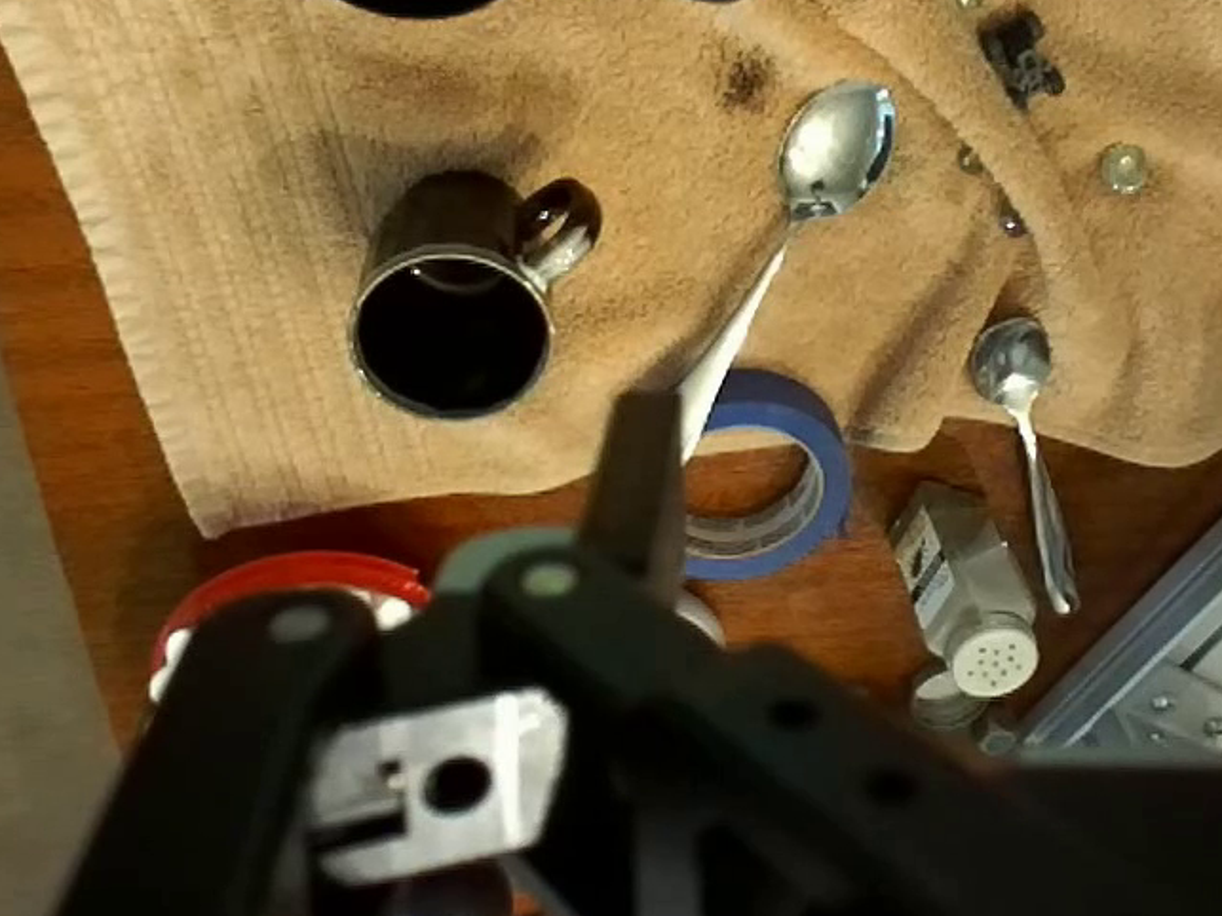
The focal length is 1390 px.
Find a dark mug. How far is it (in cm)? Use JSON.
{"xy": [477, 249], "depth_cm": 49.2}
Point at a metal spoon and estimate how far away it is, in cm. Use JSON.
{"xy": [1010, 354], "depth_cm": 63.1}
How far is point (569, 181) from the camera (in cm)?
52.9
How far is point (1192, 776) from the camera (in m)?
0.095
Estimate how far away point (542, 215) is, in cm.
53.4
